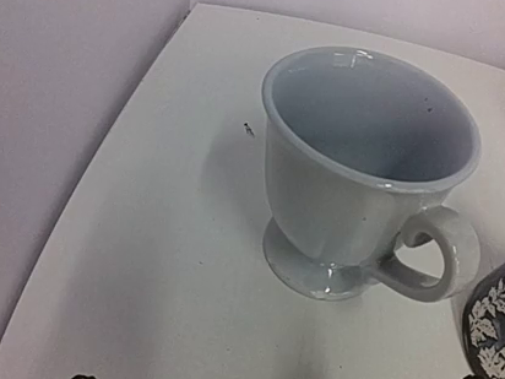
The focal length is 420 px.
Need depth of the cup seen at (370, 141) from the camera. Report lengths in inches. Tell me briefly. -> The cup seen at (370, 141) is at a depth of 7.7 in.
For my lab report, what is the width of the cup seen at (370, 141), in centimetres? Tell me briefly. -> The estimated width of the cup seen at (370, 141) is 7.5 cm.
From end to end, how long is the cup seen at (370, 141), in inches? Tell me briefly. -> A ruler laid along the cup seen at (370, 141) would read about 4.5 in.
